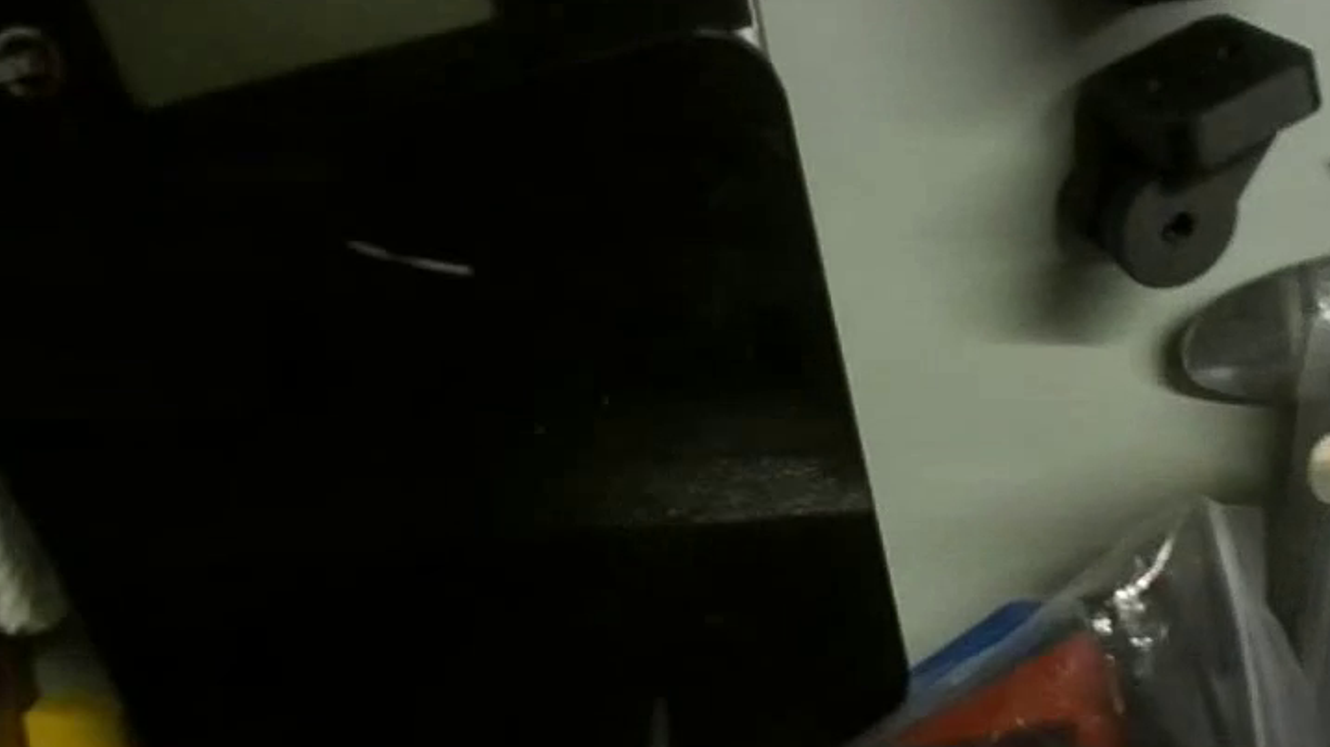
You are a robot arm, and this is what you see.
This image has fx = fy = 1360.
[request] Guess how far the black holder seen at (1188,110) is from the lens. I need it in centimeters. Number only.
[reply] 25
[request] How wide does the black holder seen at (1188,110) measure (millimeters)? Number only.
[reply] 37
